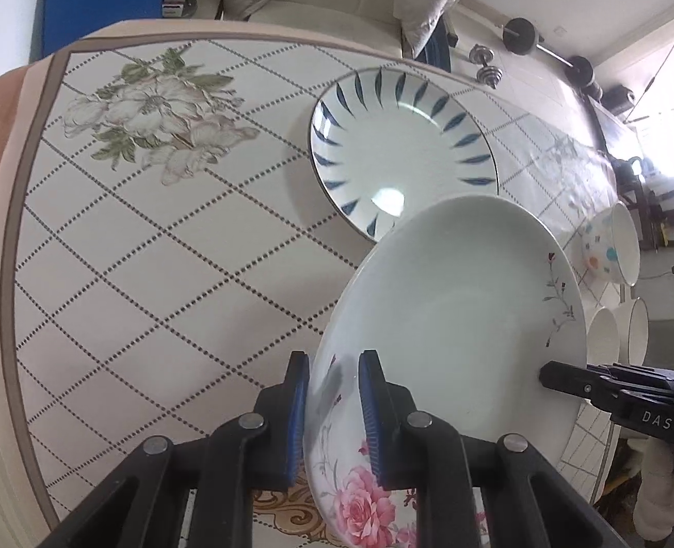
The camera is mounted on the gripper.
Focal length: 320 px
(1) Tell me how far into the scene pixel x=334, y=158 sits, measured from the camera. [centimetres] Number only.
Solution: 24.1
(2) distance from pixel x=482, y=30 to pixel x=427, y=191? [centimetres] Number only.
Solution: 209.4
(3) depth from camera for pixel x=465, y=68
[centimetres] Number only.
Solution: 128.8
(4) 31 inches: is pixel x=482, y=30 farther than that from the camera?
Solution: yes
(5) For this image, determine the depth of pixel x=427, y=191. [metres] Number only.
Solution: 0.266
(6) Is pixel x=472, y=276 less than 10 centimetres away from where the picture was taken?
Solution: no
